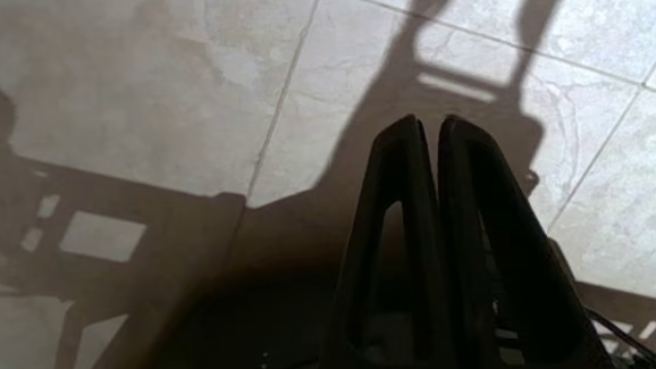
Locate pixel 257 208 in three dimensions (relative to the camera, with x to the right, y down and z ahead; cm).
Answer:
(-6.9, 2.2, 71.4)

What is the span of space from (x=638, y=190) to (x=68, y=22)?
1.805 feet

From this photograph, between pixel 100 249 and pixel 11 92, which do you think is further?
pixel 100 249

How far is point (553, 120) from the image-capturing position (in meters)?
0.67

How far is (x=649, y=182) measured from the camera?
71.9 cm

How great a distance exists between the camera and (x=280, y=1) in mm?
589

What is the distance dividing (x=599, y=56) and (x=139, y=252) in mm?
473

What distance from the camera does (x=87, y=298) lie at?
30.47 inches

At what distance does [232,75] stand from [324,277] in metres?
0.22

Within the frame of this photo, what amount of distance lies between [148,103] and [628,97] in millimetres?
429

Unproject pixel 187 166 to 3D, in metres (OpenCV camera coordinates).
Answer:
(-0.128, -0.018, 0.680)

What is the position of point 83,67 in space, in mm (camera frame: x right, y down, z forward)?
(-202, -97, 616)

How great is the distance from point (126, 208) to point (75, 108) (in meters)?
0.11

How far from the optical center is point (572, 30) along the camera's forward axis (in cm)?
61.5

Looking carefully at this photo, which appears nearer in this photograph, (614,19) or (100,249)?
(614,19)

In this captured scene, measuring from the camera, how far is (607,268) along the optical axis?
0.79 m

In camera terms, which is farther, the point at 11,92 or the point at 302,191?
the point at 302,191

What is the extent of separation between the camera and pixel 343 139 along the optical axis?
67.1 centimetres

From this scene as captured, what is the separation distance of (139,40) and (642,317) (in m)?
0.63

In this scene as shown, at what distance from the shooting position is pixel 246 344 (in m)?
0.62

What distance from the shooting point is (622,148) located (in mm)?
692
